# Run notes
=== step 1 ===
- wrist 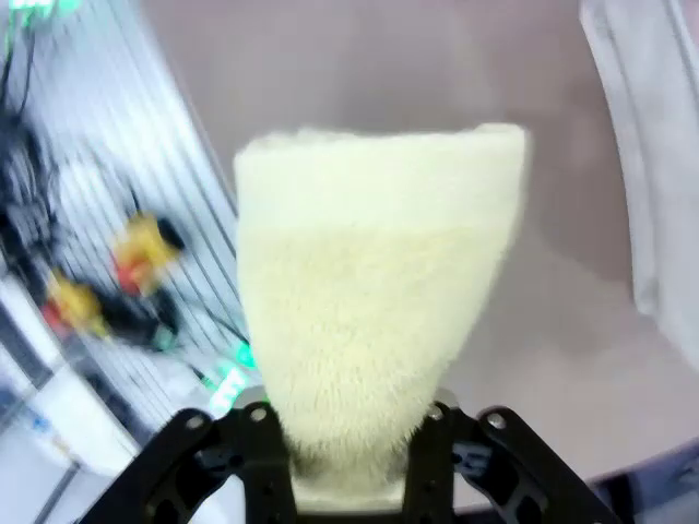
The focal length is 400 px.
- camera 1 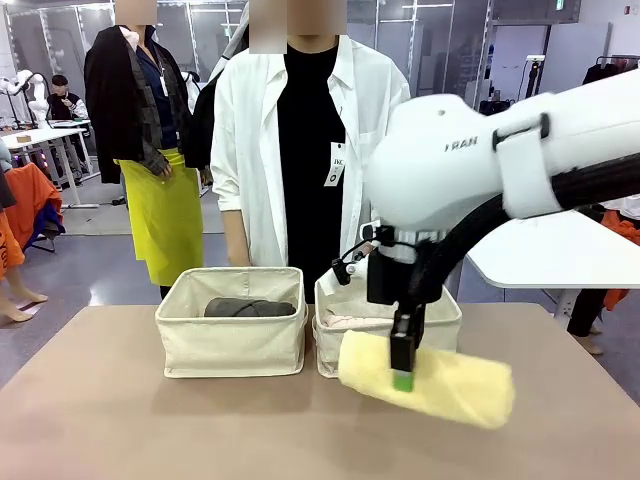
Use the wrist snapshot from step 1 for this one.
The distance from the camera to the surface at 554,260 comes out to 305 mm.
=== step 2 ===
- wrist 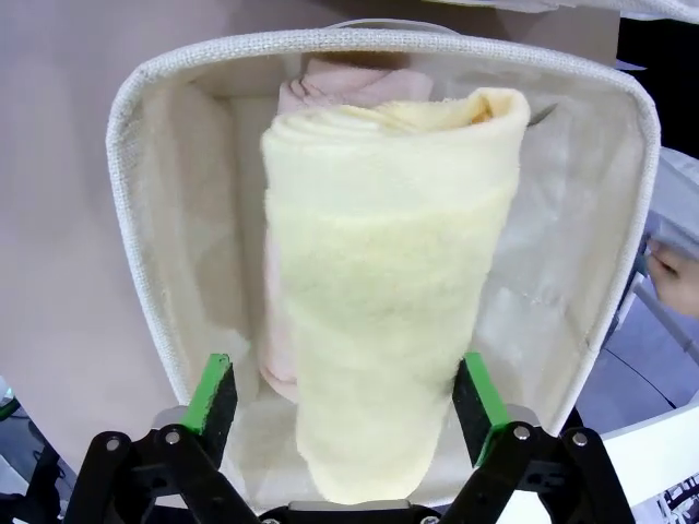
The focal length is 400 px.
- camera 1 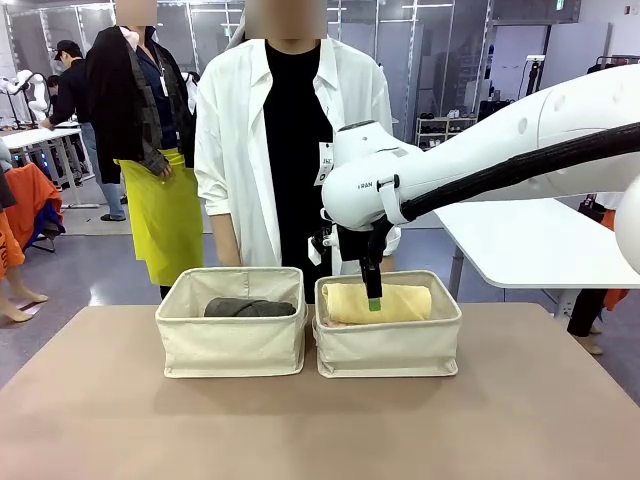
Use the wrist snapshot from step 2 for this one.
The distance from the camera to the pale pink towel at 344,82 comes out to 153 mm.
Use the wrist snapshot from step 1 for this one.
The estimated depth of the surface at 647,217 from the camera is 250 mm.
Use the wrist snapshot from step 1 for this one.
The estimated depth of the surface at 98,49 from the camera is 399 mm.
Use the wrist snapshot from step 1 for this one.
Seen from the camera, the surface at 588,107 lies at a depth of 245 mm.
